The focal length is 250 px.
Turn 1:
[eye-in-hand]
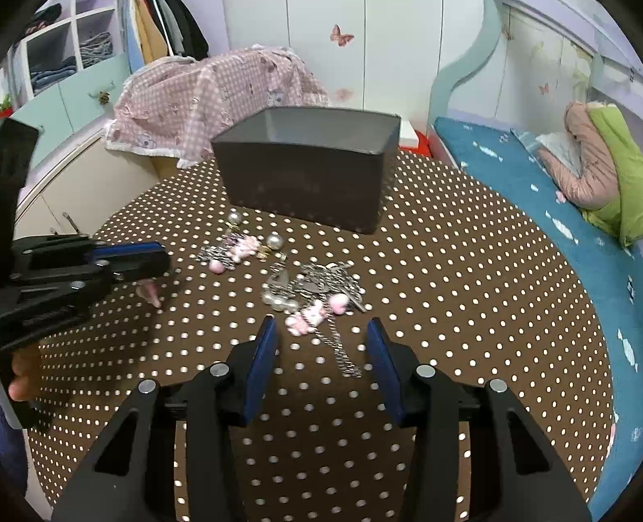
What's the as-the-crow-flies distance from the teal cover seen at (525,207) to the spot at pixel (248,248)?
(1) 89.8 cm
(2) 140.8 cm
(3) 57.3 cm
1
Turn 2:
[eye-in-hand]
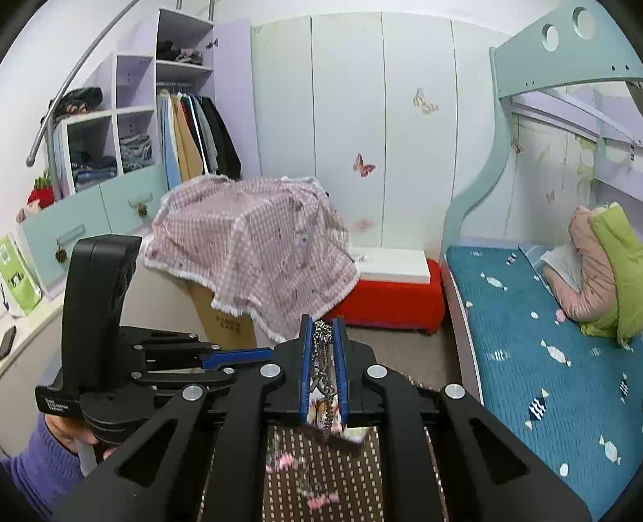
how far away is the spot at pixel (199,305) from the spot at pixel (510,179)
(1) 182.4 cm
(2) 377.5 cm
1
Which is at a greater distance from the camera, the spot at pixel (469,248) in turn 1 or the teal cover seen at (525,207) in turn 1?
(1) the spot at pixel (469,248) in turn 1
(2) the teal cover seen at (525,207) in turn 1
2
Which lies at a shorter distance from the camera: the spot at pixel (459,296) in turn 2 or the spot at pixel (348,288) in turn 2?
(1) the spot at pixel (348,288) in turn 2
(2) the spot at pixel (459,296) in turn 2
2
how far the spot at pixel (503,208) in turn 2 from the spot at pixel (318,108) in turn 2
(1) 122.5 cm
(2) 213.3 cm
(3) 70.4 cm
1
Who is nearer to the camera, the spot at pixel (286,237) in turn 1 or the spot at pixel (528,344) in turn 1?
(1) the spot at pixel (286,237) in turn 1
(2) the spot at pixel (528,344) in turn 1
2
